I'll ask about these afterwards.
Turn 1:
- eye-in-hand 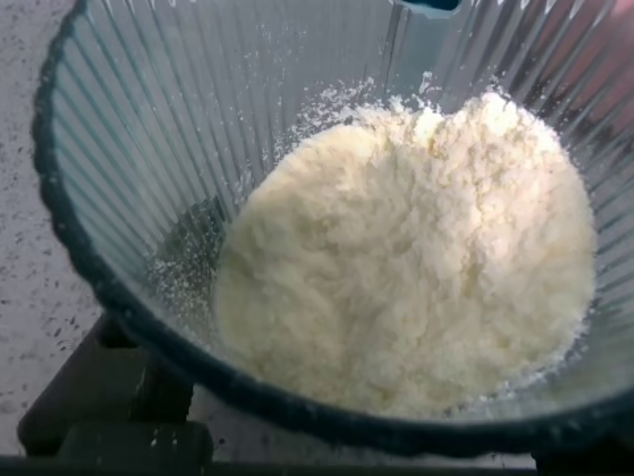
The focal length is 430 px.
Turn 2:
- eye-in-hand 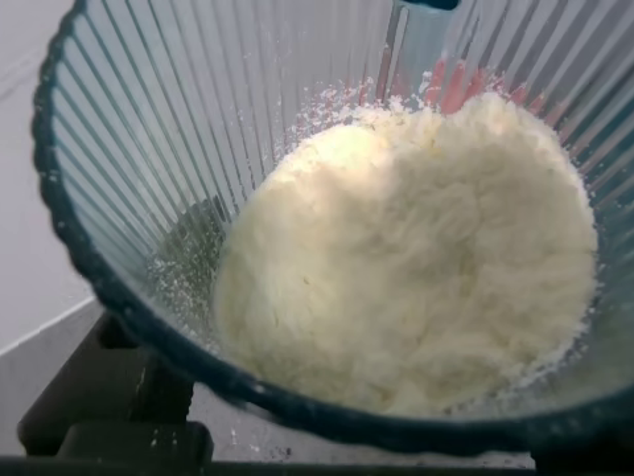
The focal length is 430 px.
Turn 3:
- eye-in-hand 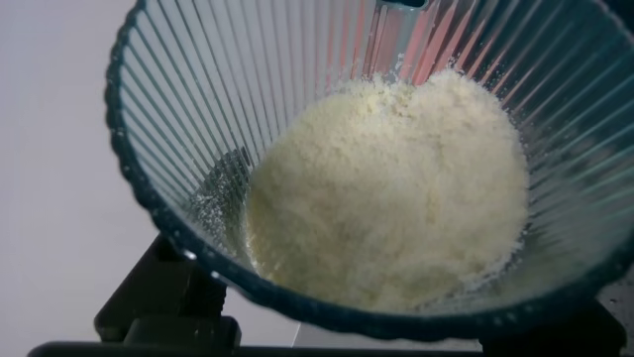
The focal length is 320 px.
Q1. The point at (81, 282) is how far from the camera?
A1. 282 mm.

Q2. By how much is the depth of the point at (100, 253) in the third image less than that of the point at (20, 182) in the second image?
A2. 64 mm.

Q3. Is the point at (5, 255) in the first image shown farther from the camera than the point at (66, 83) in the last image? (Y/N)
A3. N.

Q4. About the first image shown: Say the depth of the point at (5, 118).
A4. 234 mm.

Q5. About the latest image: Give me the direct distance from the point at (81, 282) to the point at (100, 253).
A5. 29 mm.

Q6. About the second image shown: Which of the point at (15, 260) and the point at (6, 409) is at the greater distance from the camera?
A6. The point at (6, 409).

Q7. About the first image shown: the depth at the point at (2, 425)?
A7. 157 mm.

